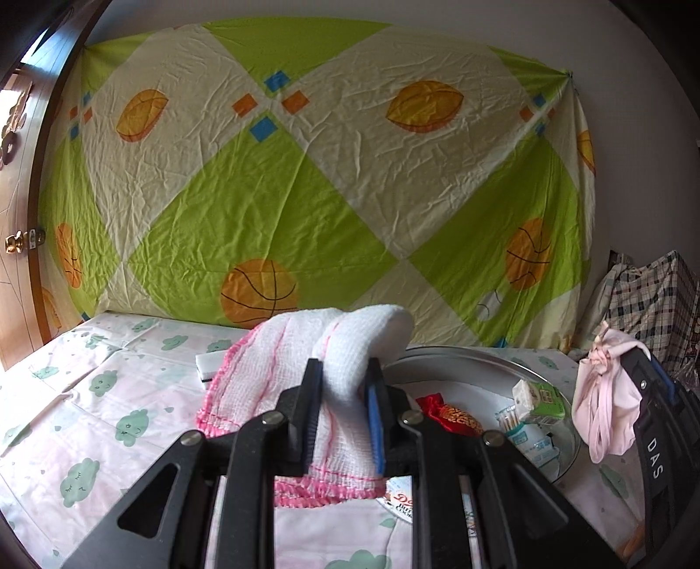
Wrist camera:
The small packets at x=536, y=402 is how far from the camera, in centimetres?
22.7
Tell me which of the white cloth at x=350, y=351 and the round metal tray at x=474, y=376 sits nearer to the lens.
white cloth
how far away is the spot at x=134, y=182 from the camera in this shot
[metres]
0.377
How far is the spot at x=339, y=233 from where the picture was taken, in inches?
17.1
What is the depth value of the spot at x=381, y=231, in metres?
0.440
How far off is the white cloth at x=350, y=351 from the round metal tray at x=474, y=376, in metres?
0.337
